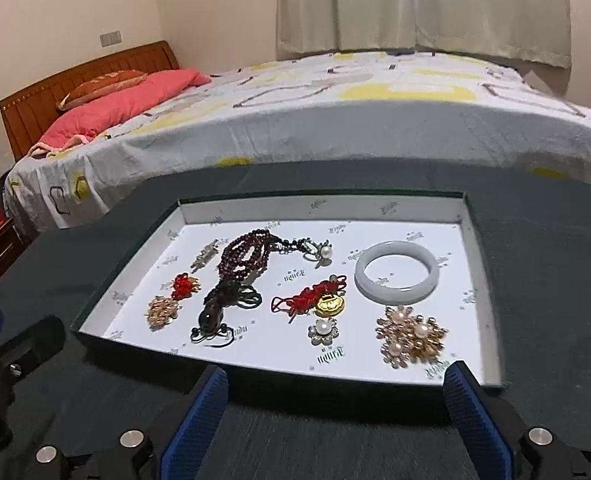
the spot at pixel (344, 246) depth value (centimeters) = 30.7
the spot at pixel (68, 439) / the spot at pixel (358, 133) distance (centimeters) = 56.1
the spot at pixel (68, 439) distance to camera (centimeters) = 18.3
lens-to-spot at pixel (152, 144) distance (centimeters) = 70.4
